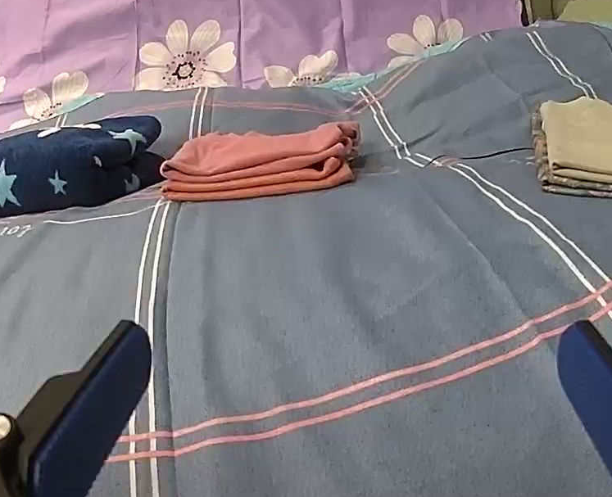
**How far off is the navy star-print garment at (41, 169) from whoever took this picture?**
520 mm

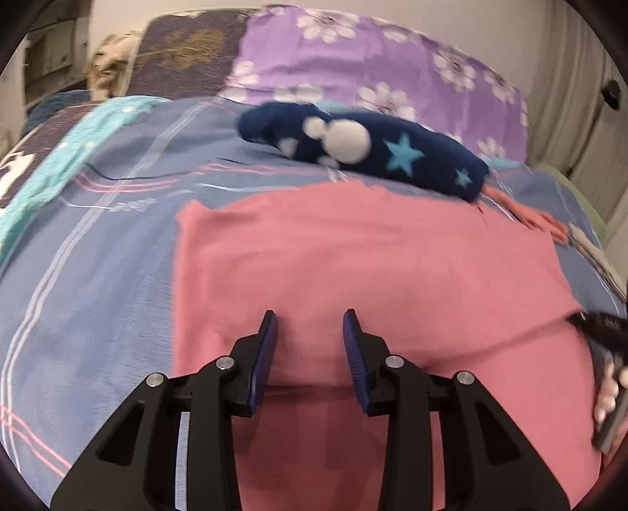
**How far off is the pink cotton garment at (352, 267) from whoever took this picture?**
160 mm

